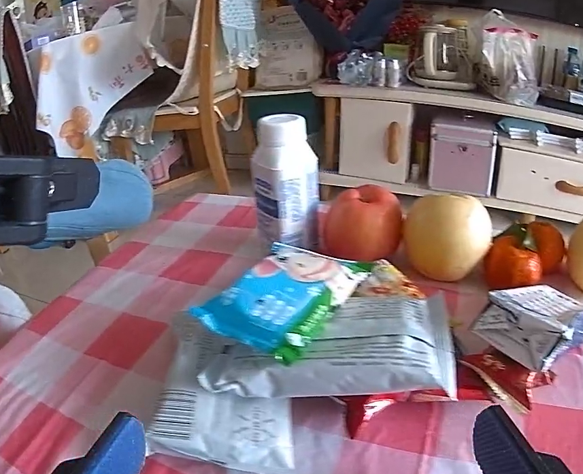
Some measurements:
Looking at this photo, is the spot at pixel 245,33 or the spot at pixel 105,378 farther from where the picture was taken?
the spot at pixel 245,33
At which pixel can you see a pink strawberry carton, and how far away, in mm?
I don't see a pink strawberry carton.
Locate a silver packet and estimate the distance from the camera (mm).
335,357, 211 mm
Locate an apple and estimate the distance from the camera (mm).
362,221, 356 mm
